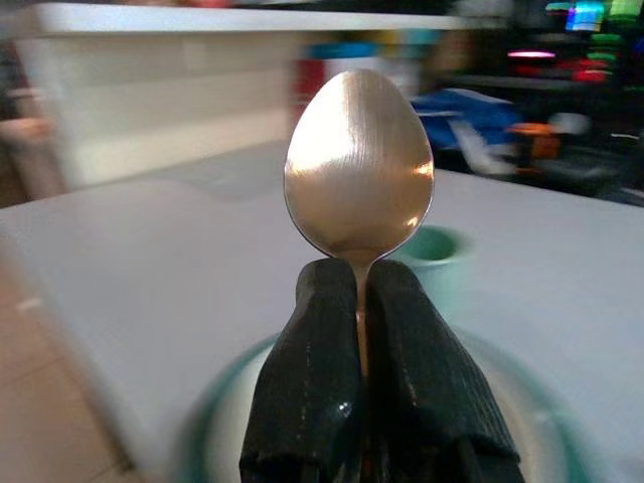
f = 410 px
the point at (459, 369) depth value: 0.06 m.
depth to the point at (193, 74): 0.87 m.
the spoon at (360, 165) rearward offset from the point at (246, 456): 0.06 m.
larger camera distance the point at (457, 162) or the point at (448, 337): The point at (457, 162).
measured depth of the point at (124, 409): 0.29 m.
